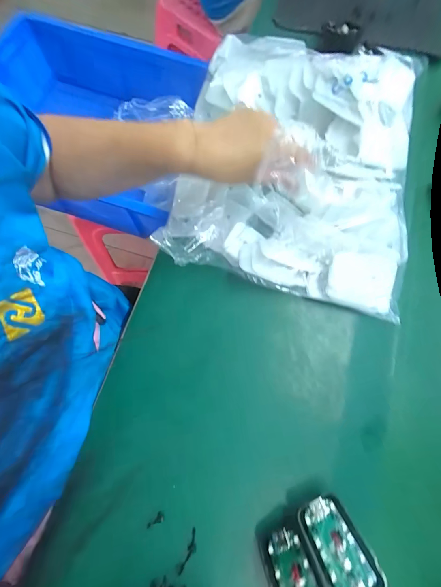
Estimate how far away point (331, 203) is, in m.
0.281
